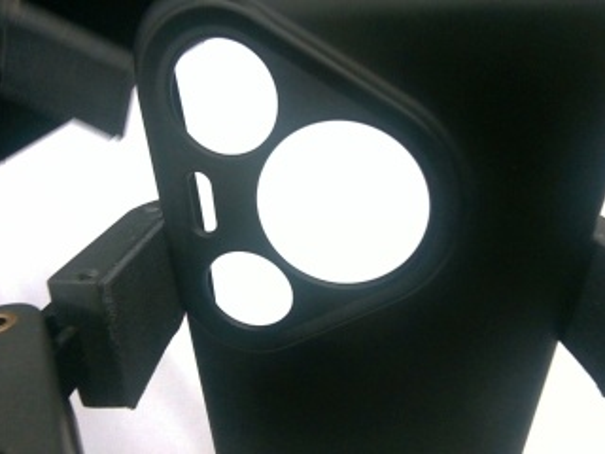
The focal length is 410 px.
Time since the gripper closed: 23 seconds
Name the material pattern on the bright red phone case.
The phone case is plain black, not red.
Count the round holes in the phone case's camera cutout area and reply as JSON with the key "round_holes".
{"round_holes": 3}
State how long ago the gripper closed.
23 seconds ago
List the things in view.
A phone case and dark gripper parts are in view against a bright white background.
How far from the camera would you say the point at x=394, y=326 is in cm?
8.0 centimetres.
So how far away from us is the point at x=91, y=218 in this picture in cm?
34.4 centimetres.
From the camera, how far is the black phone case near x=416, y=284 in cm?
7.6 centimetres.
